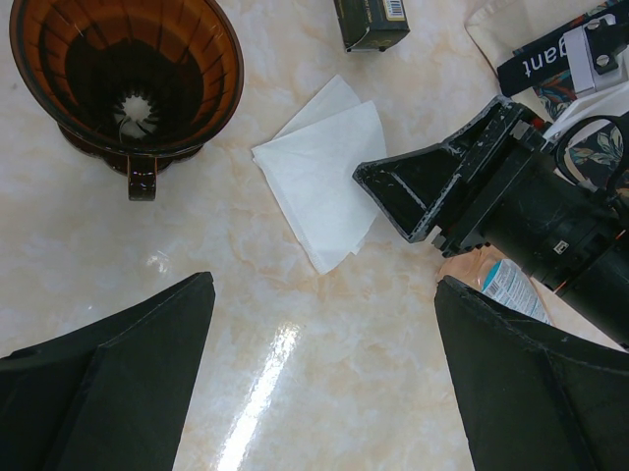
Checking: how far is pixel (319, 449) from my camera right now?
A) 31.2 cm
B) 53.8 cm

A)

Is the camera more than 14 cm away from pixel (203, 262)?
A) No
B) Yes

B)

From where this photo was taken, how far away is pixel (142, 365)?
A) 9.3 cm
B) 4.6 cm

A)

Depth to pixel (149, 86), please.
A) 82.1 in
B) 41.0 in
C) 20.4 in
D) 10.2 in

D)

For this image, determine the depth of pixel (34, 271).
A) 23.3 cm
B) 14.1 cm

A)

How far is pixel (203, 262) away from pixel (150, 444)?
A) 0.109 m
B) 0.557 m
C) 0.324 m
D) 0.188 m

D)

